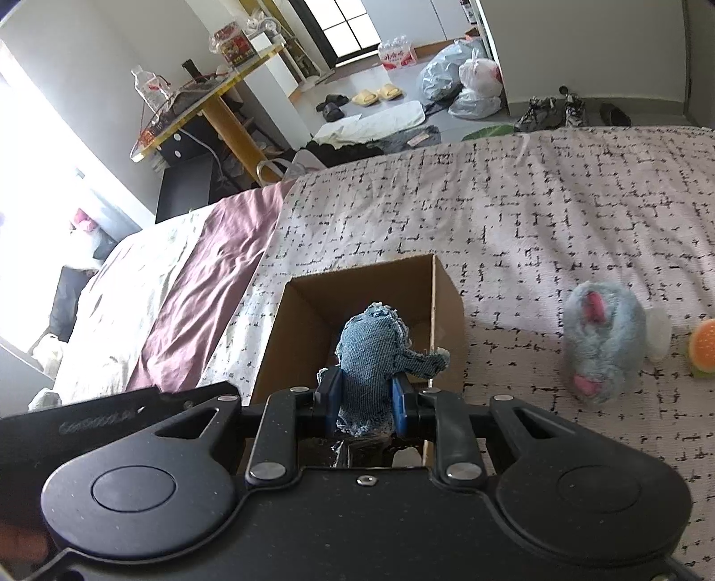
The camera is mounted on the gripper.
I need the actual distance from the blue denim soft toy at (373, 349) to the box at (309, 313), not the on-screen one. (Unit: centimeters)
21.8 cm
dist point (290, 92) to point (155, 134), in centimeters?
221.9 cm
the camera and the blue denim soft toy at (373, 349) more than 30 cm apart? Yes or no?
no
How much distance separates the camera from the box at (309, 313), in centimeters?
34.1 cm
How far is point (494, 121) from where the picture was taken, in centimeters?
122.0 cm
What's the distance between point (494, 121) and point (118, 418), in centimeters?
151.9 cm
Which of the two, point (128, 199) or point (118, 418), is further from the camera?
point (128, 199)
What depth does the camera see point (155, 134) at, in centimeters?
66.3 cm
